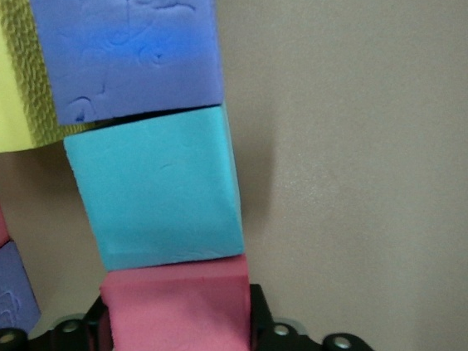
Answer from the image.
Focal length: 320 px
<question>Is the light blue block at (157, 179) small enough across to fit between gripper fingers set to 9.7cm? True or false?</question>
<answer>True.</answer>
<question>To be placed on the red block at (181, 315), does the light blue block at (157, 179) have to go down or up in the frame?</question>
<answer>down</answer>
